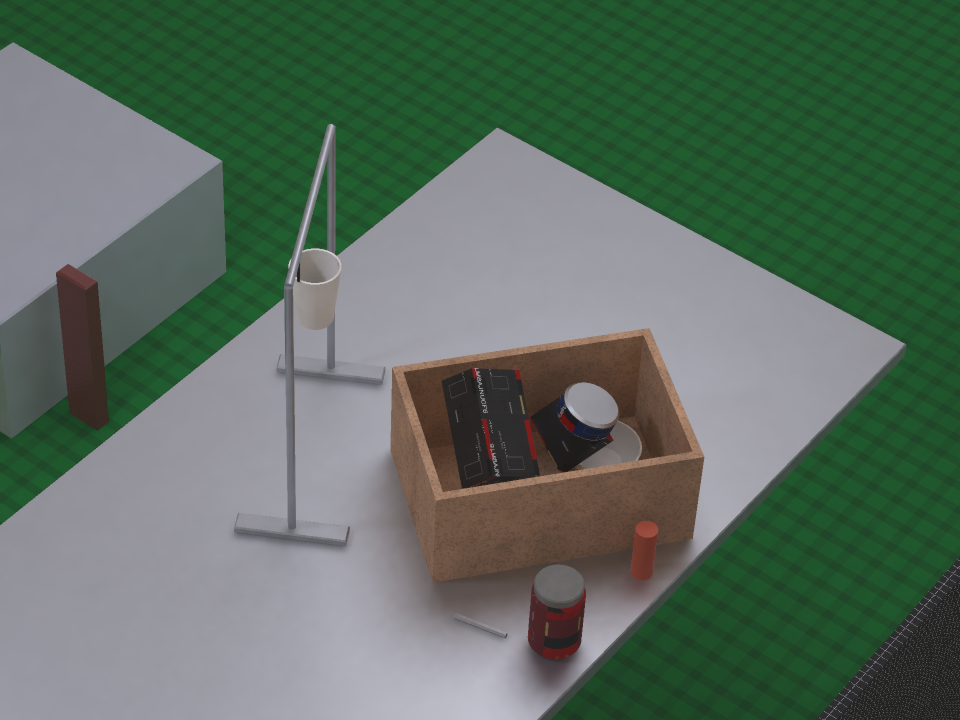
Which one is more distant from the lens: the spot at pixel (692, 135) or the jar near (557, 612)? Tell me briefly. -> The spot at pixel (692, 135) is deeper.
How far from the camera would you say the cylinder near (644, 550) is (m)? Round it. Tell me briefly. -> Approximately 3.7 metres.
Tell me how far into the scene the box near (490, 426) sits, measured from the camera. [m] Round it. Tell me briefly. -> Approximately 3.7 metres.
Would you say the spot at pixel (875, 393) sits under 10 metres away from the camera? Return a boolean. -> true
